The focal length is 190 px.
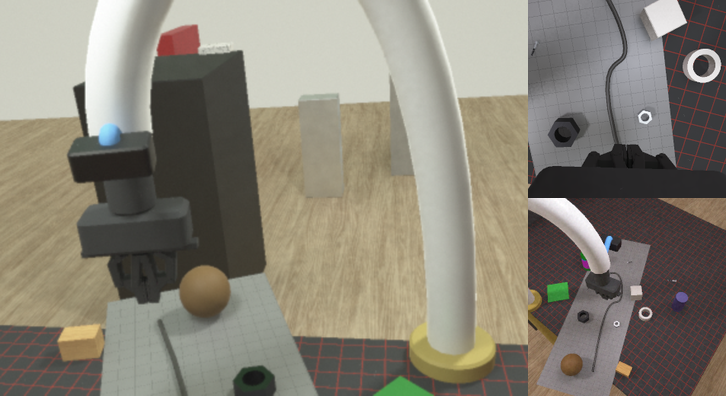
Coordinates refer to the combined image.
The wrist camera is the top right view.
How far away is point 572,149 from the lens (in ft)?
1.009

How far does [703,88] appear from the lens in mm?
306

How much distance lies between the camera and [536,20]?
10.51 inches

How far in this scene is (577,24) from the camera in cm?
27.3

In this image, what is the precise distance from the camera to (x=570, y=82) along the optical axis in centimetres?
28.8

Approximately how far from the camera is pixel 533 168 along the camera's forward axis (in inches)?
12.16

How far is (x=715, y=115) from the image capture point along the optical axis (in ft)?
1.035
